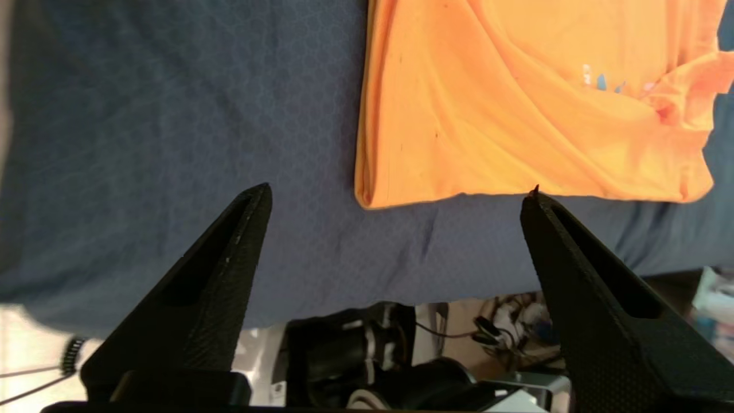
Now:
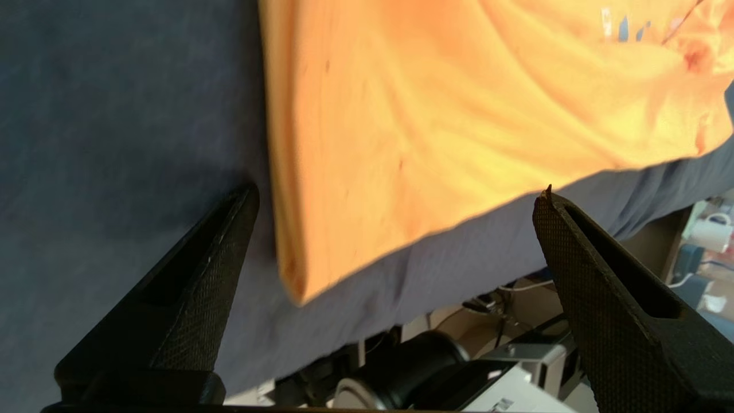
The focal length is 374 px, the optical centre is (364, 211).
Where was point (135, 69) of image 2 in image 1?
[304, 45]
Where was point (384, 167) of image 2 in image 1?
[425, 134]
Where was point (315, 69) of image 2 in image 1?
[393, 59]
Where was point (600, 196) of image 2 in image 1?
[596, 220]
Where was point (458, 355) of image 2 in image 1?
[466, 378]
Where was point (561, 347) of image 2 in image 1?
[565, 379]
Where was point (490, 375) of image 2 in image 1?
[496, 392]
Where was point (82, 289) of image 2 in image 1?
[248, 168]
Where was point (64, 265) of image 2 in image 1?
[244, 149]
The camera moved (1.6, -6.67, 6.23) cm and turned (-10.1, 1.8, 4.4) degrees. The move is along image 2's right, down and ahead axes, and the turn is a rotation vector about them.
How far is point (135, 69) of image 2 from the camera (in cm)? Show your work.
In image 1: (304, 45)
Lens distortion: small
With the camera's turn undone = (304, 45) rotated by (10.1, -1.8, -4.4) degrees = (268, -37)
Parallax in x = 268 − 135 = 133 px
Pixels from centre = 268 − 364 = -96 px
Depth = (focal length × move right − pixels from centre × move ahead) ÷ parallax = (374 × 1.6 − (-96) × 6.23) ÷ 133 = (598.4 − (-598.08)) ÷ 133 = 1196.48 ÷ 133 = 9.0 cm
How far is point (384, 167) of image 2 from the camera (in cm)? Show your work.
In image 1: (425, 134)
Lens distortion: small
With the camera's turn undone = (425, 134) rotated by (10.1, -1.8, -4.4) degrees = (407, 58)
Parallax in y = 58 − 167 = -109 px
Pixels from centre = 58 − 211 = -153 px
Depth = (focal length × move down − pixels from centre × move ahead) ÷ parallax = (374 × (-6.67) − (-153) × 6.23) ÷ (-109) = (-2494.58 − (-953.19)) ÷ (-109) = -1541.39 ÷ (-109) = 14.1 cm
